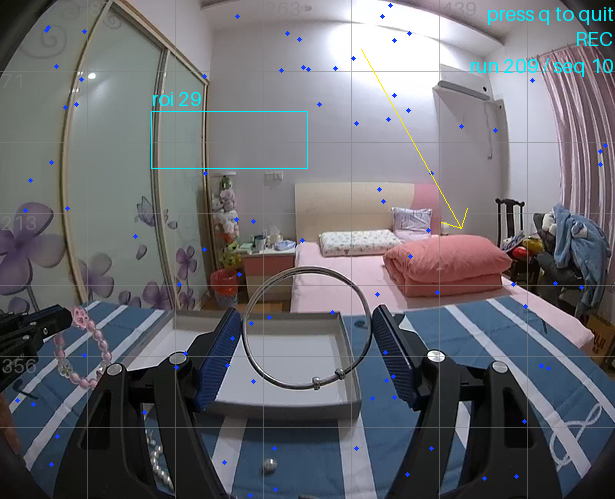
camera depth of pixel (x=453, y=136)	6.7 feet
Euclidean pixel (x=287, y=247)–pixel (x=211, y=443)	6.2 feet
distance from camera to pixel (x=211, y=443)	0.6 feet
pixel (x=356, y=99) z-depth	6.5 feet
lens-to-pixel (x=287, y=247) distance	6.8 feet
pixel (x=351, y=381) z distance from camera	0.9 feet
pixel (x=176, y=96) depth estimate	4.6 feet
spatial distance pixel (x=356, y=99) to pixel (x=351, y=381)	7.9 feet
